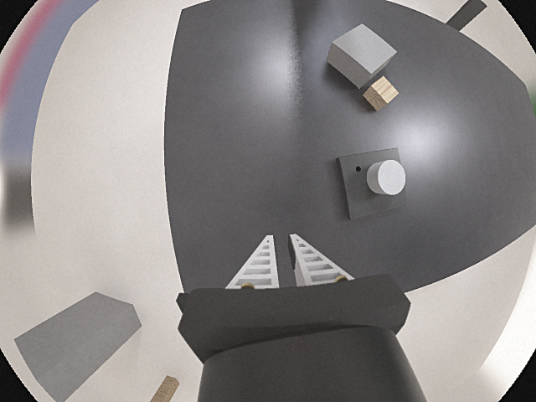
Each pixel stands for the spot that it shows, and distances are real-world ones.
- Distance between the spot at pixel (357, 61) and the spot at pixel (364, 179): 0.137 m
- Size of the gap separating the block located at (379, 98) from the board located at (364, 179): 0.052 m
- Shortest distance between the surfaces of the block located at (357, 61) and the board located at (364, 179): 0.085 m
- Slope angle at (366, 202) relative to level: 0°
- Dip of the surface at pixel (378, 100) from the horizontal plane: 89°
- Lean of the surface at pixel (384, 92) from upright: 89°
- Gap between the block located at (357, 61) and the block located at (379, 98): 0.009 m
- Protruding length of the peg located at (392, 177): 0.028 m
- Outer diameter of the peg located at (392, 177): 0.035 m
